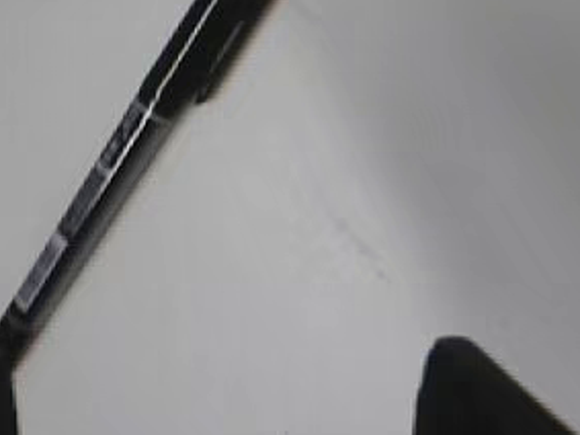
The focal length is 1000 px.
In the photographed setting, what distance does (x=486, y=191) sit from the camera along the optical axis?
0.221m

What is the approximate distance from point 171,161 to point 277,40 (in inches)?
1.49

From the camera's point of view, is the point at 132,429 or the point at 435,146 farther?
the point at 132,429

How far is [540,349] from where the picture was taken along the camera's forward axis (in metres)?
0.224

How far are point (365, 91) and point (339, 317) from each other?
0.052 meters

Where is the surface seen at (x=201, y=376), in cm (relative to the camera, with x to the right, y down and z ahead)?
(-2.1, 3.8, 24.2)

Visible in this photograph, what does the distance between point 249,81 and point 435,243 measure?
0.182 feet

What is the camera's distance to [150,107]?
22.7cm

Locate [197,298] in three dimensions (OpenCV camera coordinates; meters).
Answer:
(-0.022, 0.019, 0.239)

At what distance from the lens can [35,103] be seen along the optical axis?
0.790 feet

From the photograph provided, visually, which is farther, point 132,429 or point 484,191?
point 132,429

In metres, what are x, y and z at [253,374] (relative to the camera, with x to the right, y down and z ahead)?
(-0.009, 0.037, 0.239)

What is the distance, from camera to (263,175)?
231 mm

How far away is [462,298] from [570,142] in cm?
4.1

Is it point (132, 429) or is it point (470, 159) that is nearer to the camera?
point (470, 159)

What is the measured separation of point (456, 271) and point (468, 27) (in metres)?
0.053

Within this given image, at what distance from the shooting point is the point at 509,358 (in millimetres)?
226

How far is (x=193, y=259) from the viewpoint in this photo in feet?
0.781

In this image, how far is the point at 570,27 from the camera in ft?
0.699

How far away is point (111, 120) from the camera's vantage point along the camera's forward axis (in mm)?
237

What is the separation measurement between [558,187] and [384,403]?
6.2cm
